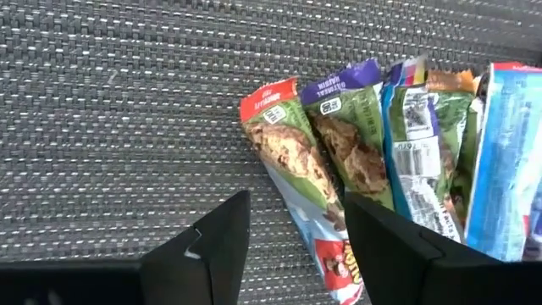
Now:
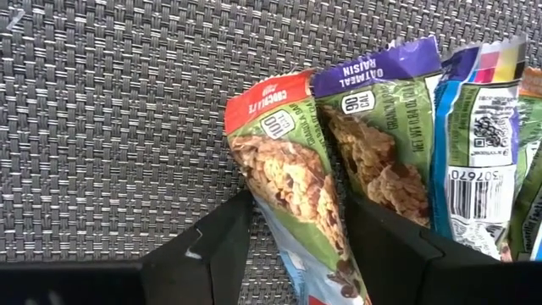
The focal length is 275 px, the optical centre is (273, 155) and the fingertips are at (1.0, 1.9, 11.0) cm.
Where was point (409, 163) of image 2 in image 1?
[369, 143]
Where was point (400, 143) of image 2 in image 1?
[361, 130]
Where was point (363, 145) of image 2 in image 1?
[337, 134]
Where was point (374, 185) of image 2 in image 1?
[348, 160]
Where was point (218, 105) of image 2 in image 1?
[233, 104]
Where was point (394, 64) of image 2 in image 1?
[351, 78]
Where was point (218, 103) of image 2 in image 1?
[232, 101]
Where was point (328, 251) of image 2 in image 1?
[319, 196]
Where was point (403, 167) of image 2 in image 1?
[365, 146]
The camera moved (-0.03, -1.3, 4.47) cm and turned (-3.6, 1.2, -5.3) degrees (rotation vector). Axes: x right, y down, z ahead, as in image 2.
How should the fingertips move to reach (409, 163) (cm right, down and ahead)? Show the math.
Same point in image 1: (369, 143)
Lens distortion: small
Corrected for the turn = (369, 143) rotated by (3.6, -1.2, 5.3) degrees = (364, 134)
Shift in x = 364 − 409 = -45 px
Pixels from centre = 364 − 273 = 91 px
Depth = (focal length × move right − pixels from centre × move ahead) ÷ shift = (275 × (-0.03) − 91 × 4.47) ÷ (-45) = (-8.25 − 406.77) ÷ (-45) = -415.02 ÷ (-45) = 9.2 cm
Right of the camera = (x − centre x) × depth ÷ focal length = (409 − 273) × 9.2 ÷ 275 = 4.5 cm
Down from the camera = (y − centre y) × depth ÷ focal length = (163 − 155) × 9.2 ÷ 275 = 0.3 cm
From the fingertips = (right, down, depth) − fingertips = (4.5, 0.3, 9.2) − (1.0, 1.9, 11.0) = (3.5, -1.6, -1.8) cm
Would closing now pinch that exact spot? no
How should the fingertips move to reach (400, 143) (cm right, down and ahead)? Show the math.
Same point in image 1: (361, 130)
Lens distortion: small
Corrected for the turn = (361, 130) rotated by (3.6, -1.2, 5.3) degrees = (358, 121)
Shift in x = 358 − 400 = -42 px
Pixels from centre = 358 − 273 = 85 px
Depth = (focal length × move right − pixels from centre × move ahead) ÷ shift = (275 × (-0.03) − 85 × 4.47) ÷ (-42) = (-8.25 − 379.95) ÷ (-42) = -388.2 ÷ (-42) = 9.2 cm
Right of the camera = (x − centre x) × depth ÷ focal length = (400 − 273) × 9.2 ÷ 275 = 4.2 cm
Down from the camera = (y − centre y) × depth ÷ focal length = (143 − 155) × 9.2 ÷ 275 = -0.4 cm
From the fingertips = (right, down, depth) − fingertips = (4.2, -0.4, 9.2) − (1.0, 1.9, 11.0) = (3.2, -2.3, -1.8) cm
Would closing now pinch that exact spot? no
